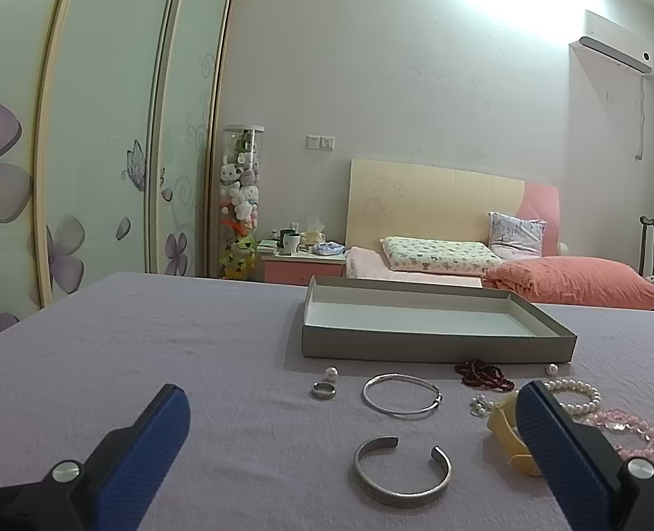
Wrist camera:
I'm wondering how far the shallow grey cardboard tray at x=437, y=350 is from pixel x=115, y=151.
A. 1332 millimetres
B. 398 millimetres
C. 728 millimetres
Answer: A.
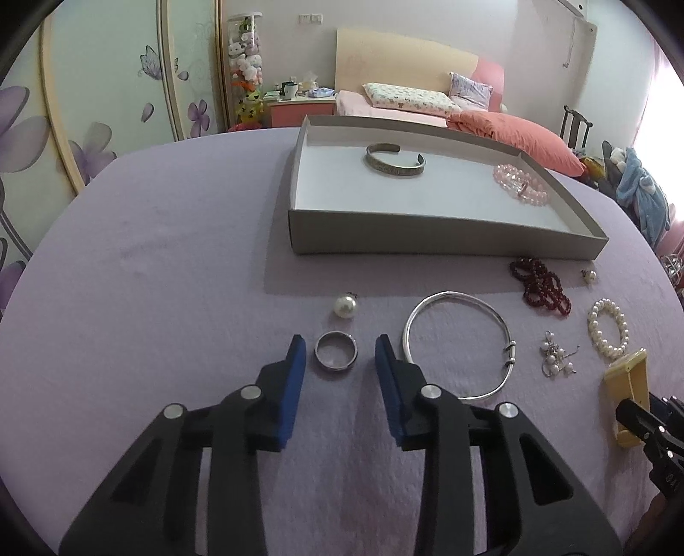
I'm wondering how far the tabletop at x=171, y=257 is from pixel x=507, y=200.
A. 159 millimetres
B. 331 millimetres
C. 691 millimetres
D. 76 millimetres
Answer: B.
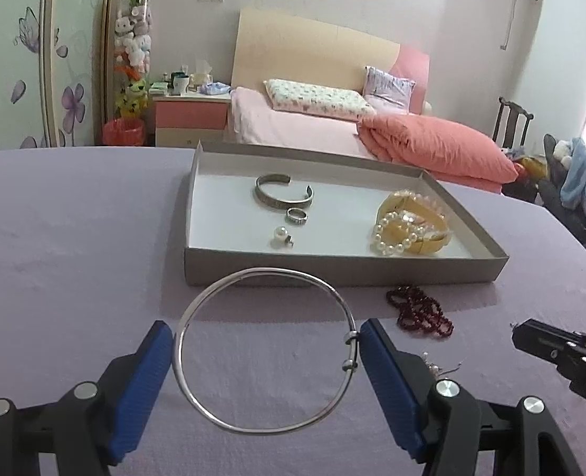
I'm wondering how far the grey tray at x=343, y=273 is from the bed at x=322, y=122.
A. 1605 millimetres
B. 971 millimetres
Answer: A.
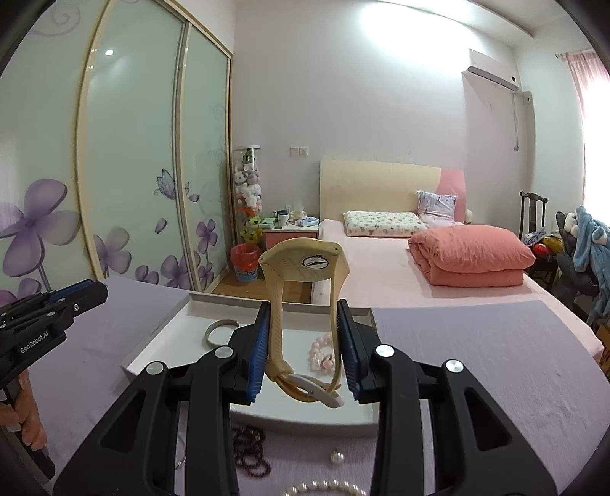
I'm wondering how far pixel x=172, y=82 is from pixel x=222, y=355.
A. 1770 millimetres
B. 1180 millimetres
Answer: A.
